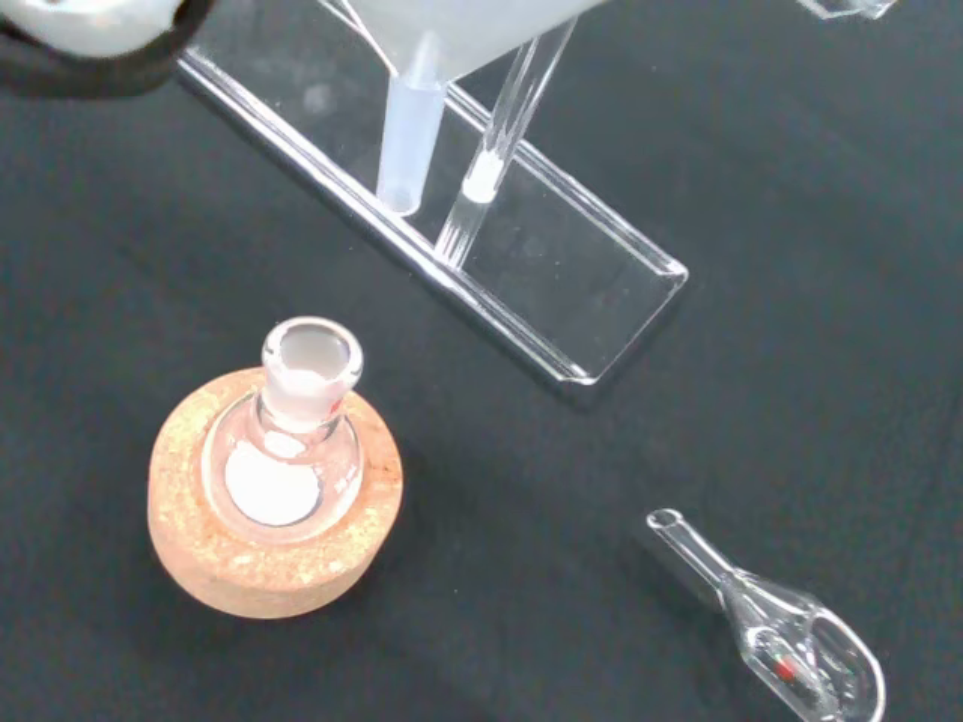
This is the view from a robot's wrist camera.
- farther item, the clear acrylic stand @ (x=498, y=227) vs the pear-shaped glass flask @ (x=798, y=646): clear acrylic stand
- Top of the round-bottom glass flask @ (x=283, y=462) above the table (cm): 8.6
